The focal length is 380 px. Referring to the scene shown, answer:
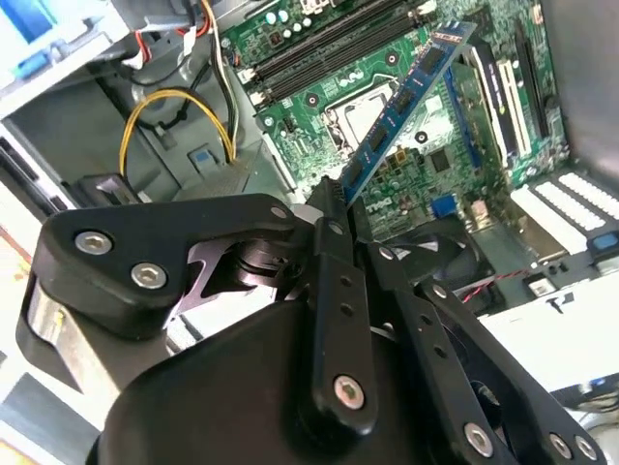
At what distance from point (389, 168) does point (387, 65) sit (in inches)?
3.62

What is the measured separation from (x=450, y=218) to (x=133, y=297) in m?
0.301

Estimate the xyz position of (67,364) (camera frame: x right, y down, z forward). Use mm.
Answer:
(-49, 27, 76)

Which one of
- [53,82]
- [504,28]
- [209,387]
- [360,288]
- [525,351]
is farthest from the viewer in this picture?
[504,28]

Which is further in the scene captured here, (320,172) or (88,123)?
(320,172)

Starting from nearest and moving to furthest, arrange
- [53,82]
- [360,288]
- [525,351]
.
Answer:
1. [360,288]
2. [53,82]
3. [525,351]

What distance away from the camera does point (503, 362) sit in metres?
0.100

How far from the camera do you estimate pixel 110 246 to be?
0.076m

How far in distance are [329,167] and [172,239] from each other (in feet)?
0.957

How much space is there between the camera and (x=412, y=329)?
89 mm

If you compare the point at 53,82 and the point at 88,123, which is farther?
the point at 88,123

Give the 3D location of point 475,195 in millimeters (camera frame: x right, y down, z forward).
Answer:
(163, -33, 372)

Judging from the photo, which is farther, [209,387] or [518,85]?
[518,85]

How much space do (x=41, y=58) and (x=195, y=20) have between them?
0.104 meters

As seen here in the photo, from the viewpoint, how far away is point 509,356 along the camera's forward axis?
4.12 inches

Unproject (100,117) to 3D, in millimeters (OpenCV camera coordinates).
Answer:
(-165, -89, 302)

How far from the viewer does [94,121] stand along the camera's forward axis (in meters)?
0.291

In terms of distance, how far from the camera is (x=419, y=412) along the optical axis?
7.5 cm

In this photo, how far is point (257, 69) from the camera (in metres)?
0.315

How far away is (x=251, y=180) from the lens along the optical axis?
0.922ft

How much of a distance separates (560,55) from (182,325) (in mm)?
359

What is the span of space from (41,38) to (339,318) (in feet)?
0.636

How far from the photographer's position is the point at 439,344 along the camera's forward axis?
0.089 metres
